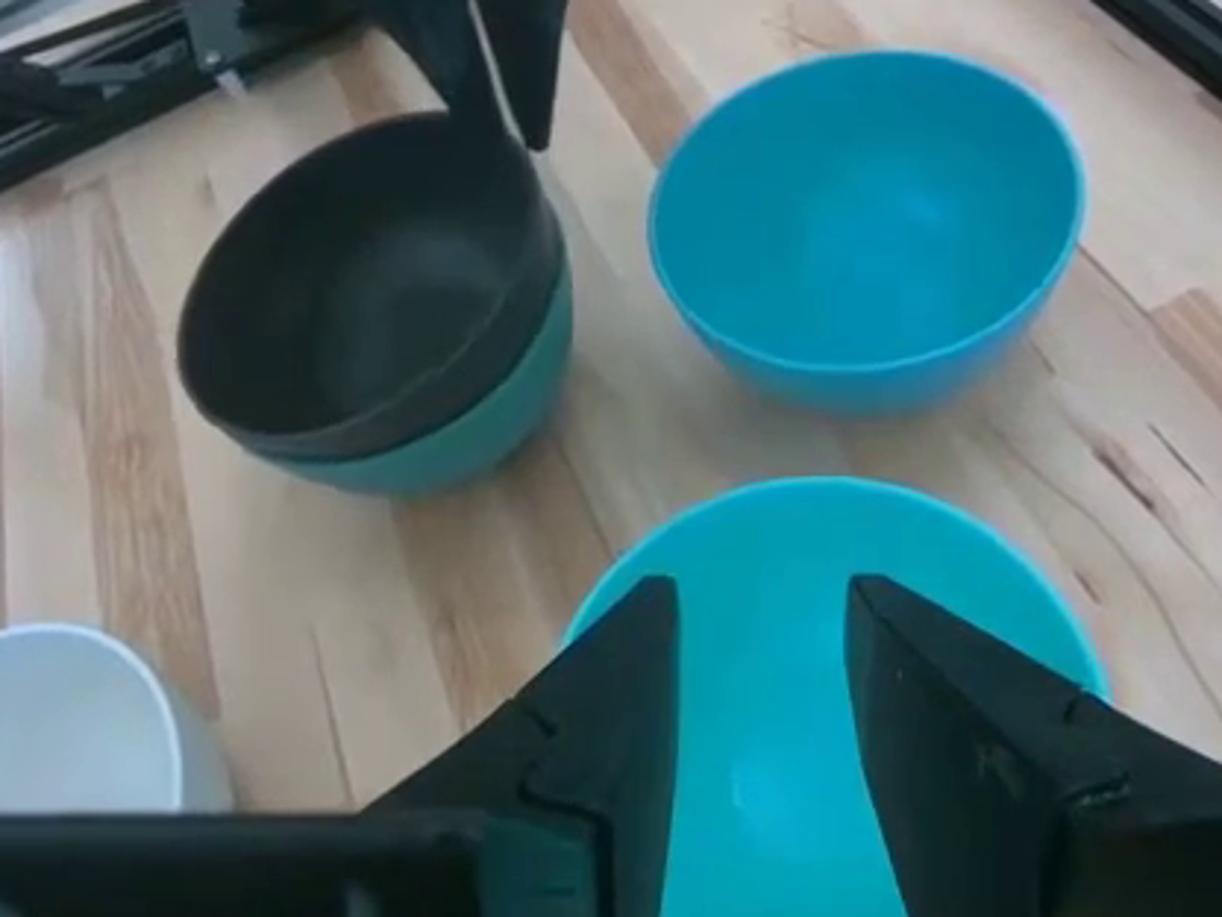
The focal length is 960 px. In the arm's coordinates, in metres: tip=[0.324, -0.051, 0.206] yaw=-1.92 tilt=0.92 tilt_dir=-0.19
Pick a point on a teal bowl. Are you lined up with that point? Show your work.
Teal bowl: at (465, 424)
Going straight down, the gripper lands at: (843, 867)
Error right in the picture ≈ -0.115 m
Error up in the picture ≈ 0.137 m
Picture right, in the arm's axes = (cos(yaw), sin(yaw)) = (cos(-1.92), sin(-1.92)) = (-0.342, -0.940)
Picture up, in the arm's axes = (-sin(yaw), cos(yaw)) = (0.940, -0.342)
Move = error right × picture right + error up × picture up = -0.115 × (-0.342, -0.940) + 0.137 × (0.940, -0.342) = (0.168, 0.061) m
Target = tip + move = (0.324, -0.051) + (0.168, 0.061) = (0.492, 0.010) m
Distance to move = √(0.168² + 0.061²) = 0.179 m
Lined up (within 0.02 m)? 0.179 ≥ 0.02, so no
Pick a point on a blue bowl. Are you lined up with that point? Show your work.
Blue bowl: at (870, 218)
Going straight down, the gripper lands at: (843, 867)
Error right in the picture ≈ 0.034 m
Error up in the picture ≈ 0.249 m
Picture right, in the arm's axes = (cos(yaw), sin(yaw)) = (cos(-1.92), sin(-1.92)) = (-0.342, -0.940)
Picture up, in the arm's axes = (-sin(yaw), cos(yaw)) = (0.940, -0.342)
Move = error right × picture right + error up × picture up = 0.034 × (-0.342, -0.940) + 0.249 × (0.940, -0.342) = (0.222, -0.117) m
Target = tip + move = (0.324, -0.051) + (0.222, -0.117) = (0.546, -0.168) m
Distance to move = √(0.222² + (-0.117)²) = 0.251 m
Lined up (within 0.02 m)? 0.251 ≥ 0.02, so no
